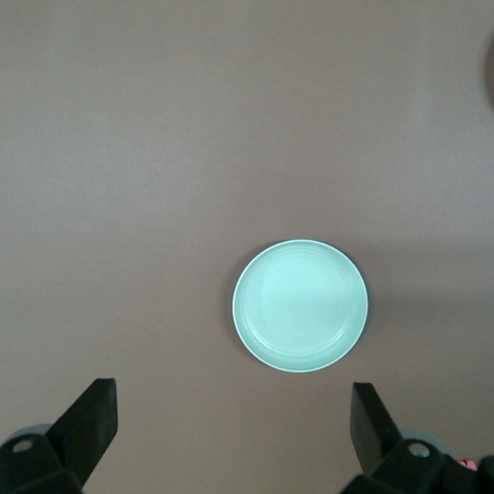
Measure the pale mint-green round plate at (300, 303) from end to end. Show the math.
True size ≈ 19.9 cm
Edge pixels: (252, 353), (348, 258)
Apparent size = √((348 - 252)² + (353 - 258)²) = 135 px
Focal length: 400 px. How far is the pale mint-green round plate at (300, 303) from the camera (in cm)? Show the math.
Distance from the camera = focal length × true size / apparent size = 400 × 19.9 / 135 = 59.0 cm
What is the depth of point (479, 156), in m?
0.594
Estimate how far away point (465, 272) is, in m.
0.613
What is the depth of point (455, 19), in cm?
57.1
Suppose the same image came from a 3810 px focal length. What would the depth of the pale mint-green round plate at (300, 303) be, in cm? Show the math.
Distance from the camera = focal length × true size / apparent size = 3810 × 19.9 / 135 = 561.6 cm
